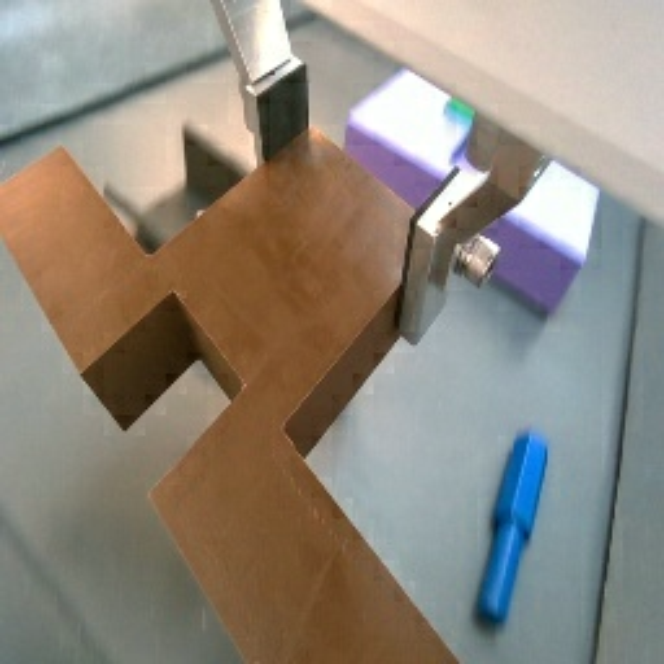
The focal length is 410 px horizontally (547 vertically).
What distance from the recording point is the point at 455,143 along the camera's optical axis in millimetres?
402

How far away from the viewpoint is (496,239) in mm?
364

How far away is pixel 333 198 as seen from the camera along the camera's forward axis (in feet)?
0.471

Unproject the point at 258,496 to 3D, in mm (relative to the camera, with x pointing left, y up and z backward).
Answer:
(16, -31, -99)

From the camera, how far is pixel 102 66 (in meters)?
0.432

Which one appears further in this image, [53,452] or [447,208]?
[53,452]

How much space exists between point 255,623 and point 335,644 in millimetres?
18

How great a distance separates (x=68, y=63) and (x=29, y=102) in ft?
0.173

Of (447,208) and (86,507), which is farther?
(86,507)

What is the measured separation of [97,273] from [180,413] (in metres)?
0.145

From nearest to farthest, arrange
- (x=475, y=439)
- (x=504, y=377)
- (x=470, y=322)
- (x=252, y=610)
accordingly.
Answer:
(x=252, y=610)
(x=475, y=439)
(x=504, y=377)
(x=470, y=322)

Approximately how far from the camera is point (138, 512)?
226 mm

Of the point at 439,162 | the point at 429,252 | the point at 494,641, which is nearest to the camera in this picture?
the point at 429,252

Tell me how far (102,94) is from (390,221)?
42.2 centimetres

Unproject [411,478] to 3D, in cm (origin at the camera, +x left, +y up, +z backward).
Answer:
(-5.6, -7.2, -26.4)

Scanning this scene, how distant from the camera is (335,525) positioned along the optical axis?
0.315ft

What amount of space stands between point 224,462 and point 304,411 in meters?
0.024

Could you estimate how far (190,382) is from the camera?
27.5cm

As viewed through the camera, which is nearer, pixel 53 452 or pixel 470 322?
pixel 53 452

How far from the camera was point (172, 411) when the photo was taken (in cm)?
26.2

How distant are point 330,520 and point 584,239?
34.4 cm

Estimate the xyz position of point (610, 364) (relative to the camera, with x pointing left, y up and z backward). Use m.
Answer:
(-0.250, -0.022, -0.350)

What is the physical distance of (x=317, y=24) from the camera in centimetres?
66.7
